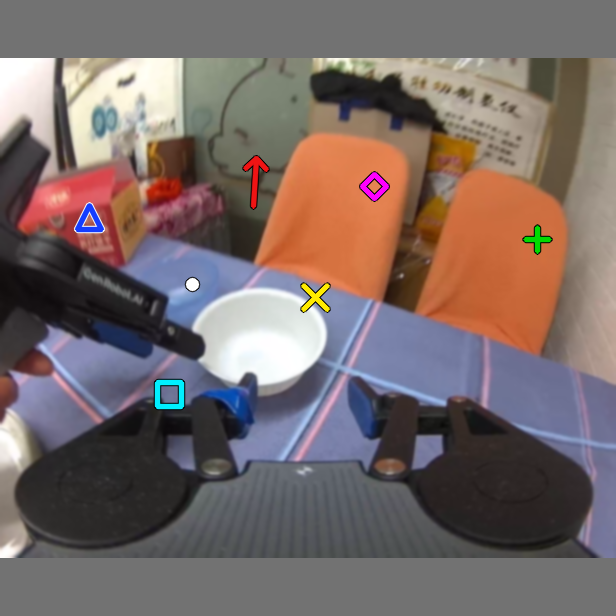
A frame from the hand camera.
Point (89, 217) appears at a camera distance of 33.5 centimeters.
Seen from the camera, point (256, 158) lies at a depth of 132.8 centimeters.
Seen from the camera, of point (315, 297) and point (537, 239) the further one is point (537, 239).
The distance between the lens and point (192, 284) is 34.2 centimeters.
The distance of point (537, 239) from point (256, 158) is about 126.2 centimeters.
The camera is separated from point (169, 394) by 24.2 centimeters.
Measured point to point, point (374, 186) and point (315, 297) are 44.2 centimeters apart.
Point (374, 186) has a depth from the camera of 66.6 centimeters.
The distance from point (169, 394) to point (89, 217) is 30.5 centimeters.
